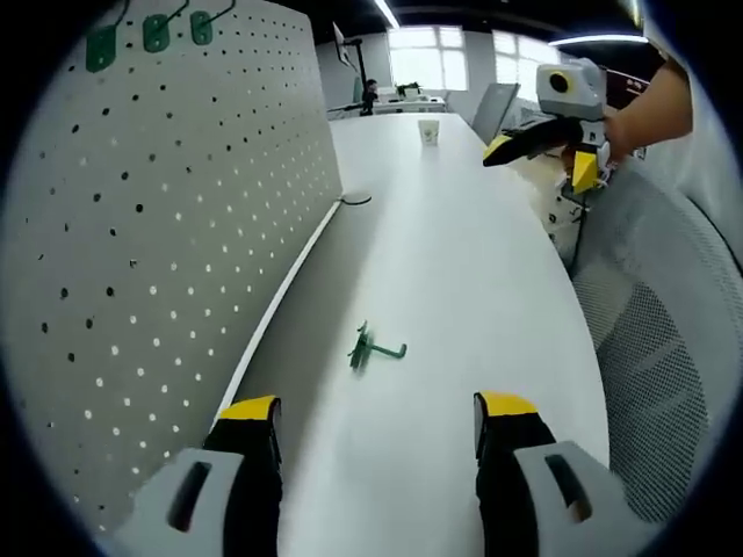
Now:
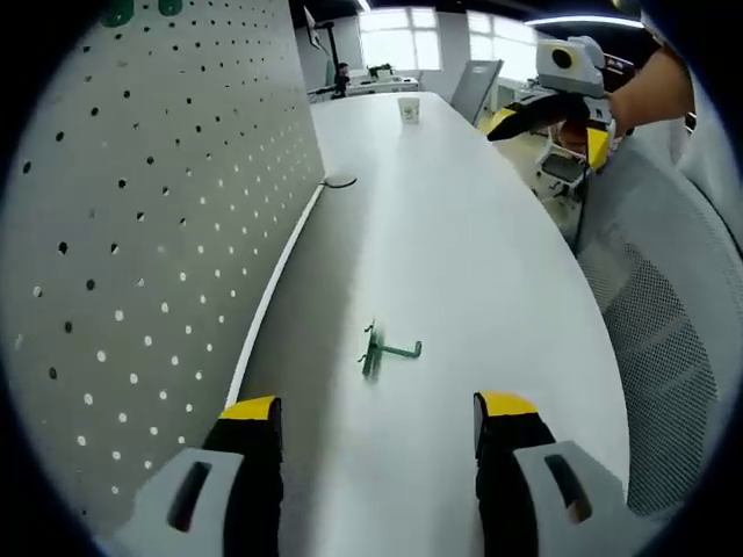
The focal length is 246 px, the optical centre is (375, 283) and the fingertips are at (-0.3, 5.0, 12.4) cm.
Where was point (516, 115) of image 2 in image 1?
[511, 141]
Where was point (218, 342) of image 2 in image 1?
[220, 349]
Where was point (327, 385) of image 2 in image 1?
[320, 378]
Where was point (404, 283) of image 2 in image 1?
[400, 293]
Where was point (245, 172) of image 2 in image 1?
[266, 186]
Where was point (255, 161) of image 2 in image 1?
[276, 177]
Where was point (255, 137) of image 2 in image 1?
[278, 155]
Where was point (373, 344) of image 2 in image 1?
[362, 341]
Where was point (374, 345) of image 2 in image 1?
[363, 343]
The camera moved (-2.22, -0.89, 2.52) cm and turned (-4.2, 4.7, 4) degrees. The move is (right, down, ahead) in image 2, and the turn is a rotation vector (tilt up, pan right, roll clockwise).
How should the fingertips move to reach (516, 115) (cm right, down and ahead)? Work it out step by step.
In image 1: (511, 141)
Lens distortion: too large to triangulate
Estimated depth ≈ 16.1 cm
Right of the camera ≈ 13.2 cm
Down from the camera ≈ -15.8 cm
Offset = (right, down, depth) − fingertips = (13.2, -15.8, 16.1) − (-0.3, 5.0, 12.4) = (13.5, -20.8, 3.7) cm
If I closed now, would that point be between the fingertips? no
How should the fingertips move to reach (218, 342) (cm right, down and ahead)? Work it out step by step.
In image 1: (220, 349)
Lens distortion: too large to triangulate
Estimated depth ≈ 16.2 cm
Right of the camera ≈ -12.4 cm
Down from the camera ≈ 4.7 cm
Offset = (right, down, depth) − fingertips = (-12.4, 4.7, 16.2) − (-0.3, 5.0, 12.4) = (-12.1, -0.3, 3.8) cm
If I closed now, would that point be between the fingertips? no
